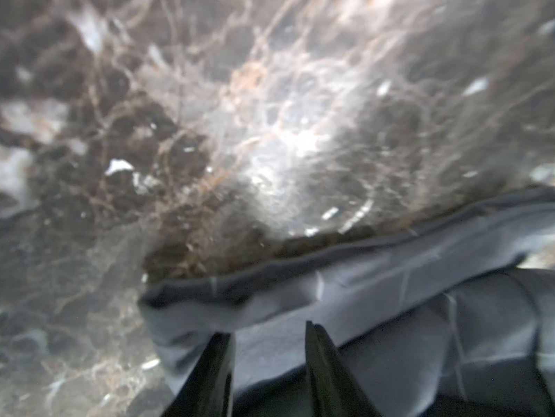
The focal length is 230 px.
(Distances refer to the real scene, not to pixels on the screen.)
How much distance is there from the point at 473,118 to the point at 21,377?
0.593ft

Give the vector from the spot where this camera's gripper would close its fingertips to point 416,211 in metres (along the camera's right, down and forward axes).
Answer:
(0.065, -0.048, 0.010)

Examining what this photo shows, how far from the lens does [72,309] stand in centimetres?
6.9

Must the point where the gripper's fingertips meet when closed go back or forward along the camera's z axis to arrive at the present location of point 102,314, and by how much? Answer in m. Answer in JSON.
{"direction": "back", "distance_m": 0.022}

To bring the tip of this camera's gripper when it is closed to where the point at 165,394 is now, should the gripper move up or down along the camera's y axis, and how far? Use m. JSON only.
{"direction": "down", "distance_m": 0.033}

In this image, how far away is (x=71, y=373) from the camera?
3.24 inches

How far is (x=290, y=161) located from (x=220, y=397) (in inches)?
2.97

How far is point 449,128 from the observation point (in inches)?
3.46

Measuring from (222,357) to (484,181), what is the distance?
0.448 feet

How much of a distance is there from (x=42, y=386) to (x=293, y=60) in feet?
0.42

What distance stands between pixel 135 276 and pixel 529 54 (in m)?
0.15

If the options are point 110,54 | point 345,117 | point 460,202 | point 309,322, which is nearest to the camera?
point 110,54

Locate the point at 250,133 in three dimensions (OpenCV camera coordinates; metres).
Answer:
(-0.007, -0.019, 0.062)

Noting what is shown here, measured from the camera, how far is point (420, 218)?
111mm

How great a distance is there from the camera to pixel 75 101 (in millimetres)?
46

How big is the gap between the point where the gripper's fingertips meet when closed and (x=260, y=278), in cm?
2.6

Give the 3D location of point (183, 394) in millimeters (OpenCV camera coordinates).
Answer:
(-26, 48, 64)

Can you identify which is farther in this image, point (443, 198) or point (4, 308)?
point (443, 198)

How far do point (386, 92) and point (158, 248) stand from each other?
0.269ft

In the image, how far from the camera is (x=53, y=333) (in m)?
0.07

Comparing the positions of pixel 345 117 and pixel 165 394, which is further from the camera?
pixel 165 394

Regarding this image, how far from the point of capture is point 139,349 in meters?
0.09

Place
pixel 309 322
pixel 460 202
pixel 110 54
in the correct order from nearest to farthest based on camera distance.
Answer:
pixel 110 54
pixel 309 322
pixel 460 202

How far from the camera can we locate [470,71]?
7.8 cm

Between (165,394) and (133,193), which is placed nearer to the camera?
(133,193)

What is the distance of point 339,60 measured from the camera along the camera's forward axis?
0.200ft

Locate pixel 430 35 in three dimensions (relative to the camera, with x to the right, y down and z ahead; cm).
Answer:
(4.3, -4.6, 6.7)
